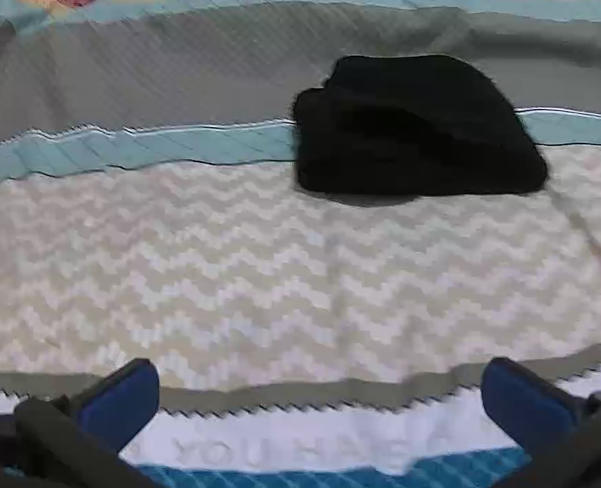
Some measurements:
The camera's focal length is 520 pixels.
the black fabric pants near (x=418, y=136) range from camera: 0.42 meters.
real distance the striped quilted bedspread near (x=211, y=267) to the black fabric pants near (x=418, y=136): 0.20 meters.
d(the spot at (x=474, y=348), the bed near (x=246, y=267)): 0.17 meters.
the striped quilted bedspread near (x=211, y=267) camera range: 0.38 meters.
